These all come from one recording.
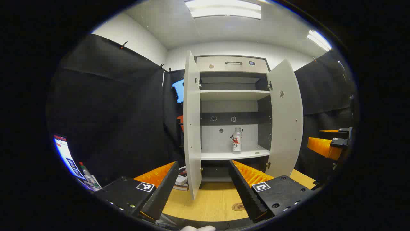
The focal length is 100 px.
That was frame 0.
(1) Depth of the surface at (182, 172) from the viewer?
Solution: Approx. 80.5 centimeters.
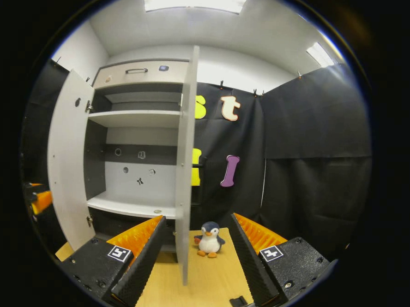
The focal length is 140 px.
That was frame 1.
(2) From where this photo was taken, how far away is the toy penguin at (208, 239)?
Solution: Approx. 57.0 centimeters.
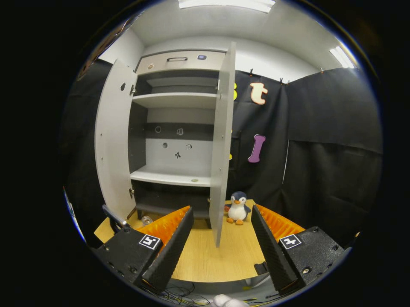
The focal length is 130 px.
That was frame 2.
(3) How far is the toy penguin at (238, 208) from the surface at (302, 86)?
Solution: Approx. 131.1 centimeters.
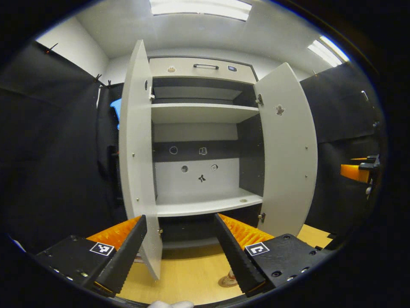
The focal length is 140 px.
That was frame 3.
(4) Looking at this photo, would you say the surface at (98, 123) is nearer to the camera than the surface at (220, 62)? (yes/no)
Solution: No.
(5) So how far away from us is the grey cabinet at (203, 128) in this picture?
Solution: Approx. 75.2 centimeters.
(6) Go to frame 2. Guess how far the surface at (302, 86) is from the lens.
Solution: Approx. 74.4 centimeters.
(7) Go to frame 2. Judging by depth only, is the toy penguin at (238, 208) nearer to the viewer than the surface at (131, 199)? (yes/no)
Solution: No.
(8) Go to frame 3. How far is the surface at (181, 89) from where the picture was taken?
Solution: Approx. 58.3 centimeters.
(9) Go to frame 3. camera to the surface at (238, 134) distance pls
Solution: Approx. 79.8 centimeters.
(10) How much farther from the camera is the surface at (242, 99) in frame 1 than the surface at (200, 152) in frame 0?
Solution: 58.8 centimeters.
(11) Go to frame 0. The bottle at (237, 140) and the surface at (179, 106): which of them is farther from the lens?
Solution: The surface at (179, 106).
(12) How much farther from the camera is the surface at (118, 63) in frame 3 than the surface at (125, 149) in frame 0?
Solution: 52.2 centimeters.
